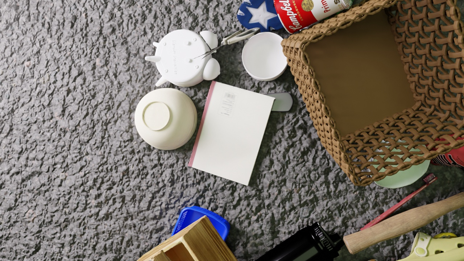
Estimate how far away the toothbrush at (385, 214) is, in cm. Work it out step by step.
Edges: (361, 230), (434, 174)
Actual size across the view: about 19.1 cm
Size in the image = sqrt((434 - 361)^2 + (230 - 174)^2) = 92 px
Focal length: about 330 px
Depth = focal length * actual size / size in the image = 330 * 19.1 / 92 = 68.5 cm
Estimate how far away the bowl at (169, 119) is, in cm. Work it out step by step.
Edges: (134, 119), (197, 119)
Actual size across the view: about 14.5 cm
Size in the image = 197 - 134 = 63 px
Depth = focal length * actual size / size in the image = 330 * 14.5 / 63 = 76.0 cm
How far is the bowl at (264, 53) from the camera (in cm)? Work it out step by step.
Edges: (264, 32), (264, 81)
Actual size across the view: about 11.0 cm
Size in the image = 81 - 32 = 49 px
Depth = focal length * actual size / size in the image = 330 * 11.0 / 49 = 74.1 cm
